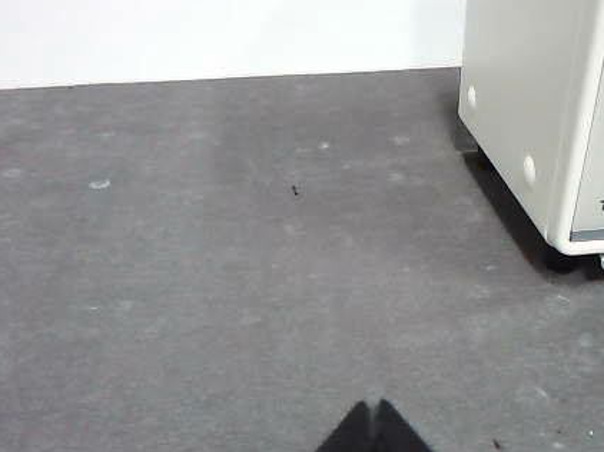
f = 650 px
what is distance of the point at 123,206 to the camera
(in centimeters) 46.5 centimeters.
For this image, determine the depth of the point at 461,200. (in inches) 17.6 inches.
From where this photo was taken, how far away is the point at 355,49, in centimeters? 70.5 centimeters.
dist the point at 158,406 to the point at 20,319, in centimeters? 10.9 centimeters.
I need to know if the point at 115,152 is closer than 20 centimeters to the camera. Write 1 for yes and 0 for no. 0
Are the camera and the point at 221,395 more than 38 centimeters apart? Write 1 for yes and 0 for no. 0
